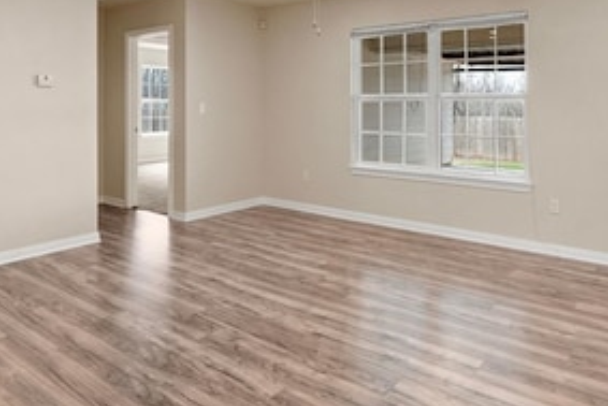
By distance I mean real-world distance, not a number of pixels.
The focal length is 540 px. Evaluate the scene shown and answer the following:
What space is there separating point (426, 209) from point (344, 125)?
1.29 metres

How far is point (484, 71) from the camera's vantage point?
5.10 metres

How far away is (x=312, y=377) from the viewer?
9.07 ft

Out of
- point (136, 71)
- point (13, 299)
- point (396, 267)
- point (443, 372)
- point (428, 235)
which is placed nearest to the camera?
point (443, 372)

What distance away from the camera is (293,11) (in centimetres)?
617

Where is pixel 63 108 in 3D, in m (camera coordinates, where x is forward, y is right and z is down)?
(4.71, -2.14, -0.87)

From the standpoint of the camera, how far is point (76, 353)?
2982mm

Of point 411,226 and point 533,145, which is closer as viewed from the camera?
point 533,145

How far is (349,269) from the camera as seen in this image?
4379mm

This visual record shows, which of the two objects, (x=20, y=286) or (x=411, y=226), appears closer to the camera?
(x=20, y=286)

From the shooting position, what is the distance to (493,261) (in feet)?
15.1

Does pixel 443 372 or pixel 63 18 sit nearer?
pixel 443 372

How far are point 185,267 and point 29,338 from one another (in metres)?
1.42

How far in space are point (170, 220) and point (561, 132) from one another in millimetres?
4033

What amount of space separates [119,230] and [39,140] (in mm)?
1353

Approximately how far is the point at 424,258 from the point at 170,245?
7.40 feet

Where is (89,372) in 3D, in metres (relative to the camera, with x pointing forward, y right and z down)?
(2.79, -1.05, 0.79)

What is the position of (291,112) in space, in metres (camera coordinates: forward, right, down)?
(6.42, -0.15, -1.13)

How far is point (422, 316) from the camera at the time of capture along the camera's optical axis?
3460 mm

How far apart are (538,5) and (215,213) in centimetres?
398

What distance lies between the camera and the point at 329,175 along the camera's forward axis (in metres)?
6.19

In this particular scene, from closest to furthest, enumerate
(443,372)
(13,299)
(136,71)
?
(443,372), (13,299), (136,71)

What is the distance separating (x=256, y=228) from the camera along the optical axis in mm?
5657
